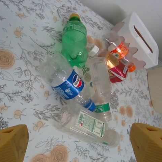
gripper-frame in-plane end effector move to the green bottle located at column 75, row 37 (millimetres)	8 left, 33 up
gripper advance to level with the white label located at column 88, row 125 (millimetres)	126
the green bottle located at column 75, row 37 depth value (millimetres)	293
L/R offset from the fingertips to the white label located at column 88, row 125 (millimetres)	19 right
